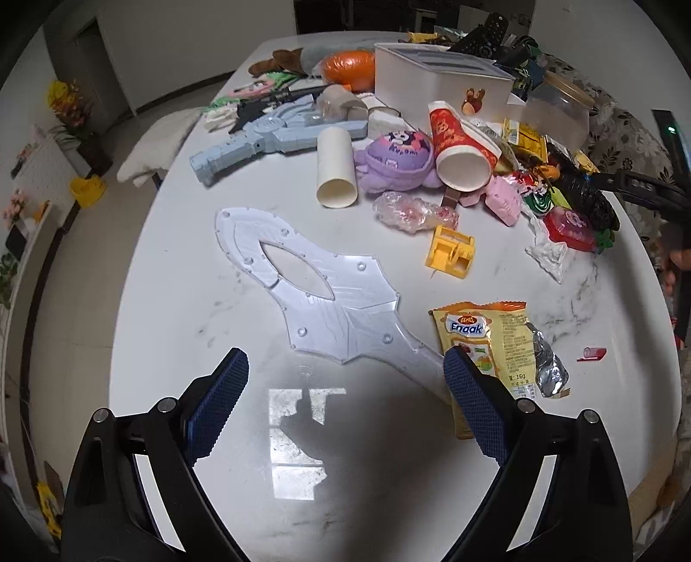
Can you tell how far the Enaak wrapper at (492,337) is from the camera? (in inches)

7.2 inches.

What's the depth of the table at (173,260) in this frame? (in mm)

236 millimetres.

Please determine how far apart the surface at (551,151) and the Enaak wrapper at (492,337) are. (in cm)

28.3 centimetres.

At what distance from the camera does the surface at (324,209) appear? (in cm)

25.6 centimetres.

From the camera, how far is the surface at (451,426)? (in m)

0.165 metres.

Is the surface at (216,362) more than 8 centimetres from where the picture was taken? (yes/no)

Yes.

